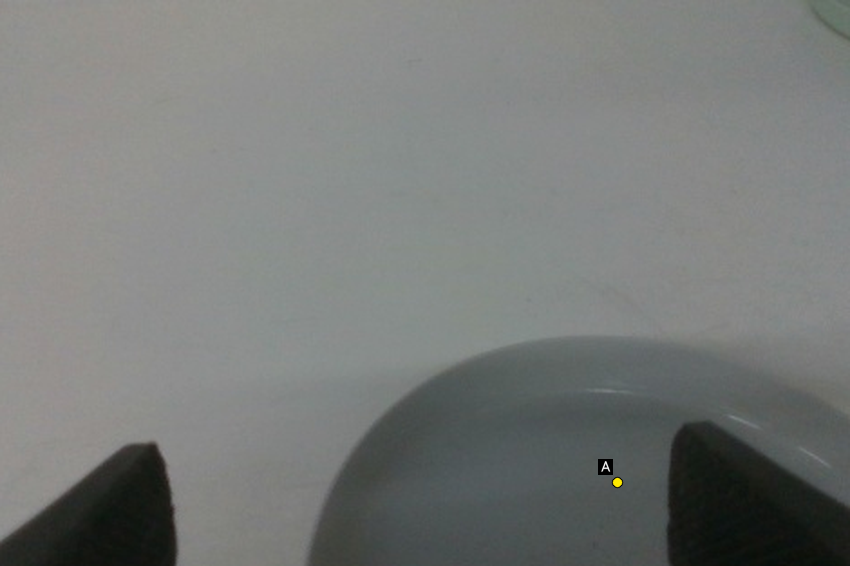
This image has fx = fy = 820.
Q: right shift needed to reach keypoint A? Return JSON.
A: {"result": true}
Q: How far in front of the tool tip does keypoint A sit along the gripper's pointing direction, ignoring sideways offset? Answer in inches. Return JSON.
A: {"result_in": 4.3}
